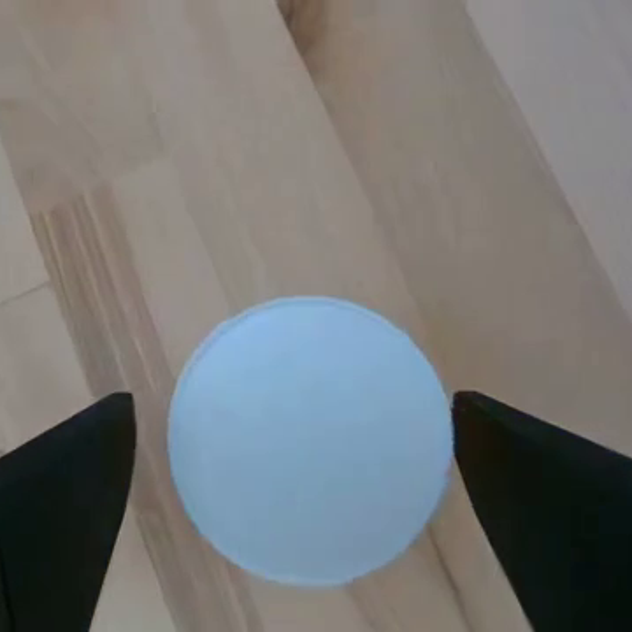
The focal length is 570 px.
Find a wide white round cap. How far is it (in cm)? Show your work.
Location: (309, 436)
Edge pixels: (309, 297), (309, 585)
Size in pixels = 585 − 297 = 288 px
True size ≈ 4.3 cm
Depth = focal length × true size / size in pixels = 570 × 4.3 / 288 = 8.5 cm
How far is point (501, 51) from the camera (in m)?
0.152
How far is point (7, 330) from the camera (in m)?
0.167
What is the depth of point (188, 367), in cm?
9.1
